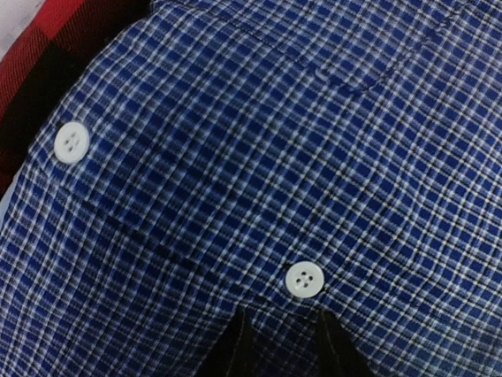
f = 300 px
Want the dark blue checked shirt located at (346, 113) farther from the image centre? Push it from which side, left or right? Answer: left
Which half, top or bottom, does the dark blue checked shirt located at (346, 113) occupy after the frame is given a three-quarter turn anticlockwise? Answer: bottom
